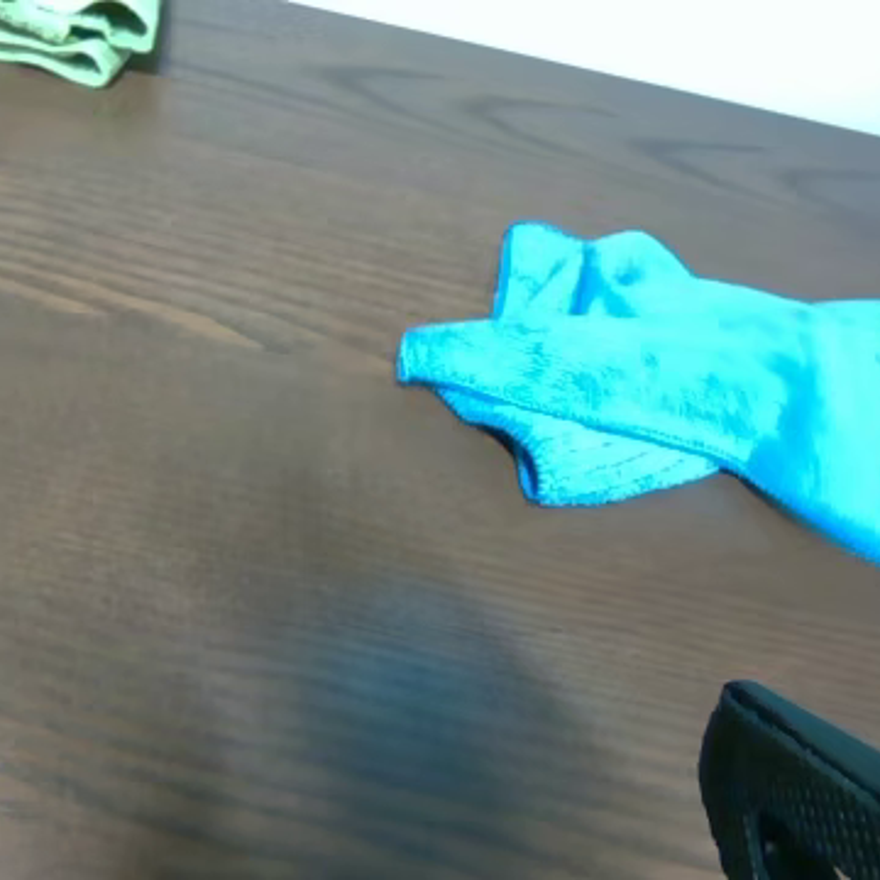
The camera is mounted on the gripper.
[INFO] wrist-cam fingertip alignment to the cloth at pixel [74, 37] (mm; count right and up as positive): [-135, +80]
[INFO] the cloth at pixel [74, 37] depth (mm): 408
